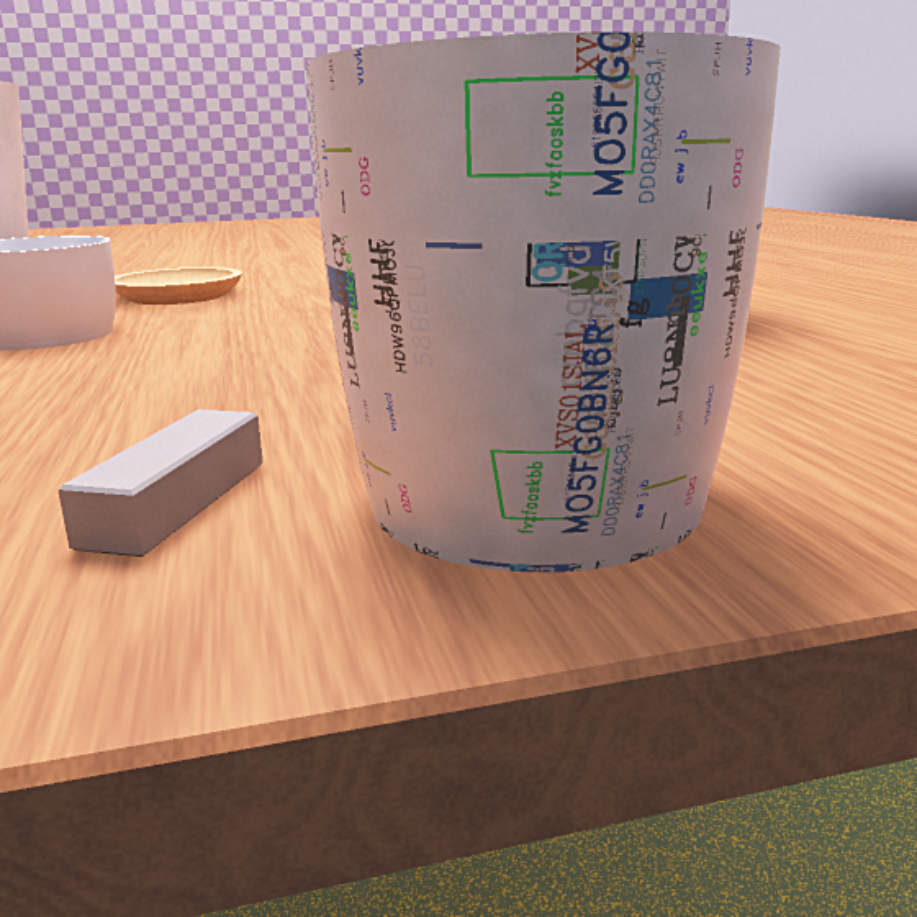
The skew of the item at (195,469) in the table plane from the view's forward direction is 14 deg.
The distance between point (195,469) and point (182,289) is 27.3 centimeters.
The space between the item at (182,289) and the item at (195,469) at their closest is 23.9 centimeters.
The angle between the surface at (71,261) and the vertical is 1 deg.
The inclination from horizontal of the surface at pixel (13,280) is 88 deg.
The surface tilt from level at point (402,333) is 86 deg.
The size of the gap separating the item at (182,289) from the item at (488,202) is 22.1 centimeters.
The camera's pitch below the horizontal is 20 deg.
